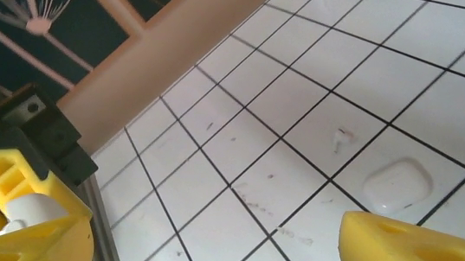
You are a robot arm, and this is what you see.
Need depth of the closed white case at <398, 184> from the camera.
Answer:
36.5 cm
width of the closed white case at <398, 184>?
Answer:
6.8 cm
